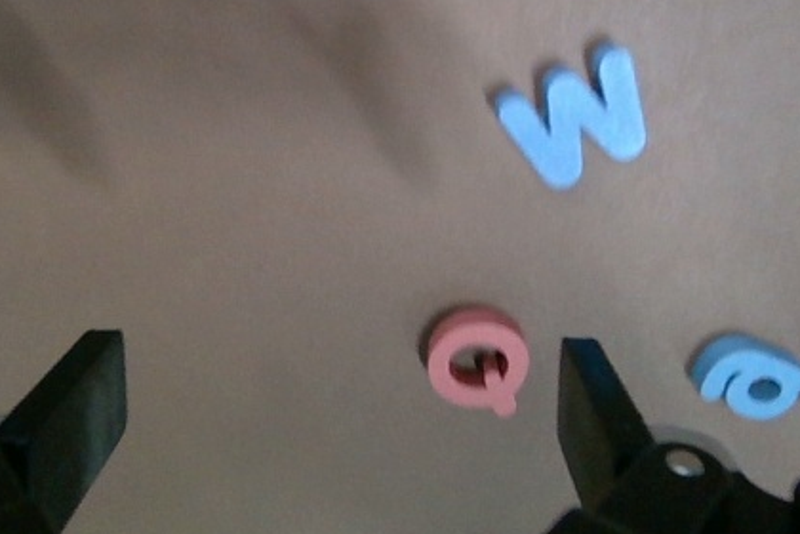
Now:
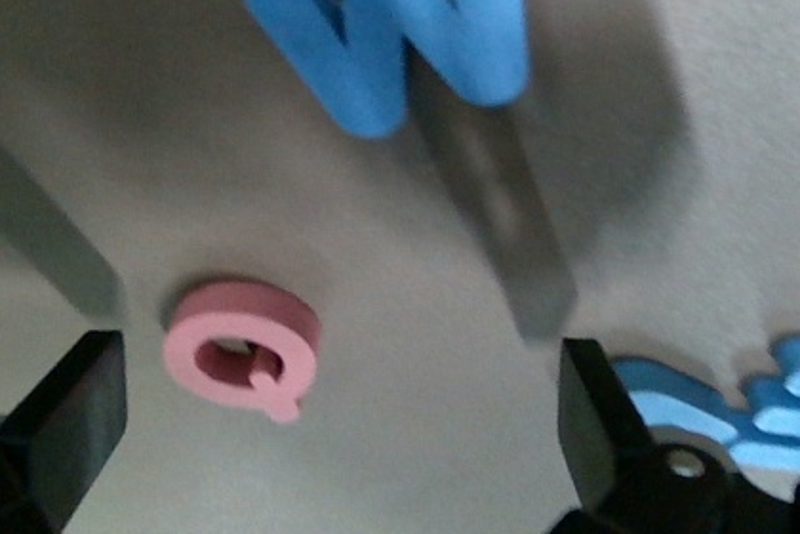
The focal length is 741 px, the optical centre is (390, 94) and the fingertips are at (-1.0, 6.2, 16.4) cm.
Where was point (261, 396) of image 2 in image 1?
[490, 394]
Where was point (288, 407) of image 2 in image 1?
[509, 401]
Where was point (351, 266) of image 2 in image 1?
[546, 279]
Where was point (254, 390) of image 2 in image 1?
[486, 389]
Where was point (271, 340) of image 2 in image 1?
[503, 339]
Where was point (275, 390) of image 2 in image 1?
[500, 387]
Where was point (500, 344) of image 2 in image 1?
[642, 331]
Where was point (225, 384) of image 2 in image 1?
[468, 387]
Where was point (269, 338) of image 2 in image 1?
[501, 338]
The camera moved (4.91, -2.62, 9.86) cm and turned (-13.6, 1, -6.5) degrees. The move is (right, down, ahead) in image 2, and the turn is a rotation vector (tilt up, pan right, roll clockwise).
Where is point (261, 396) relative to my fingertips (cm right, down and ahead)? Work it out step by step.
In image 1: (490, 394)
Lens distortion: small
With the camera's turn undone = (490, 394) rotated by (13.6, -1, 6.5) degrees = (448, 212)
Parallax in x = 448 - 261 = 187 px
Pixels from centre = 448 - 390 = 58 px
Depth = (focal length * move right - pixels from centre * move ahead) / parallax = (741 * 4.91 - 58 * 9.86) / 187 = (3638.31 - 571.88) / 187 = 3066.43 / 187 = 16.4 cm
Right of the camera = (x - centre x) * depth / focal length = (261 - 390) * 16.4 / 741 = -2.9 cm
Down from the camera = (y - centre y) * depth / focal length = (396 - 94) * 16.4 / 741 = 6.7 cm
From the fingertips = (right, down, depth) - fingertips = (-2.9, 6.7, 16.4) - (-1.0, 6.2, 16.4) = (-1.9, 0.5, 0.0) cm
Between the fingers? yes
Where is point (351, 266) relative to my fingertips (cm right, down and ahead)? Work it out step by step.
In image 1: (546, 279)
Lens distortion: small
With the camera's turn undone = (546, 279) rotated by (13.6, -1, 6.5) degrees = (516, 114)
Parallax in x = 516 - 351 = 165 px
Pixels from centre = 516 - 390 = 126 px
Depth = (focal length * move right - pixels from centre * move ahead) / parallax = (741 * 4.91 - 126 * 9.86) / 165 = (3638.31 - 1242.36) / 165 = 2395.95 / 165 = 14.5 cm
Right of the camera = (x - centre x) * depth / focal length = (351 - 390) * 14.5 / 741 = -0.8 cm
Down from the camera = (y - centre y) * depth / focal length = (266 - 94) * 14.5 / 741 = 3.4 cm
From the fingertips = (right, down, depth) - fingertips = (-0.8, 3.4, 14.5) - (-1.0, 6.2, 16.4) = (0.2, -2.8, -1.9) cm
Between the fingers? no
